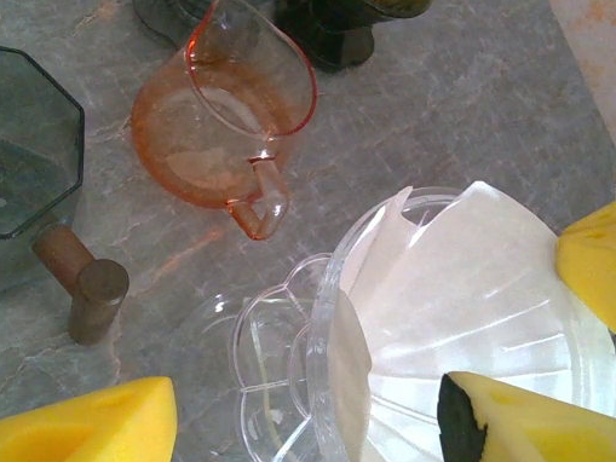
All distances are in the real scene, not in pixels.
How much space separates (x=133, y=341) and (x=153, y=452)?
0.20 m

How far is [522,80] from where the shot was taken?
20.88 inches

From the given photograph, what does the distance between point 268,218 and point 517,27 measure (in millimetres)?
467

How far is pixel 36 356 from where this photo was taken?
0.24 meters

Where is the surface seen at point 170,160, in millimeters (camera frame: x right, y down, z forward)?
(-79, -41, 270)

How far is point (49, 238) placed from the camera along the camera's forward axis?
189 mm

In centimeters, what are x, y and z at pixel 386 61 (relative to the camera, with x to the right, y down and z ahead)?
(7.2, -15.5, 43.2)

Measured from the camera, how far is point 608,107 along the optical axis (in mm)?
637

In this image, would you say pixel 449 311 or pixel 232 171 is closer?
pixel 449 311

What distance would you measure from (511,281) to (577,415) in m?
0.08

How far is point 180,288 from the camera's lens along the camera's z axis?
0.942 feet

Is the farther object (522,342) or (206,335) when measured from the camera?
(206,335)

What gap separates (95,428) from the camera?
70 mm

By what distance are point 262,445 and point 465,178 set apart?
291mm

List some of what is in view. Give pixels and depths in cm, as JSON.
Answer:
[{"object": "grey marbled desk", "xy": [489, 99], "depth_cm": 49.1}]

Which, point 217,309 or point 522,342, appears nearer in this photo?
point 522,342

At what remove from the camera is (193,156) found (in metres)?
0.26

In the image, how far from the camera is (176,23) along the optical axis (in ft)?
1.08
